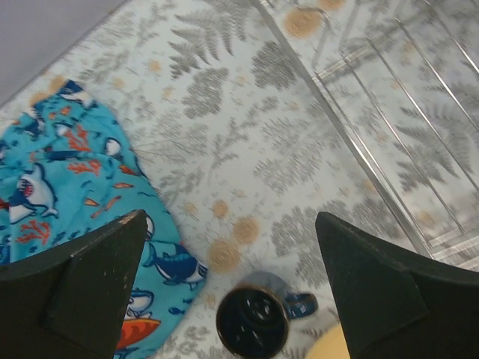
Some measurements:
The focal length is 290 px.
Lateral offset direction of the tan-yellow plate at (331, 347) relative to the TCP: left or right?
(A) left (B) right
B
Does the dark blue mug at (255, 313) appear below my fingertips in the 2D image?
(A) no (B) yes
B
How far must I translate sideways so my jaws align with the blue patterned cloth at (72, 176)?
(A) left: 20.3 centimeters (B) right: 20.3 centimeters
A
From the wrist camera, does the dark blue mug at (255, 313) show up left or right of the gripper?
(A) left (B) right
B
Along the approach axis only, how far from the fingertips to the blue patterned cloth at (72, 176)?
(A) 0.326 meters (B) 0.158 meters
B
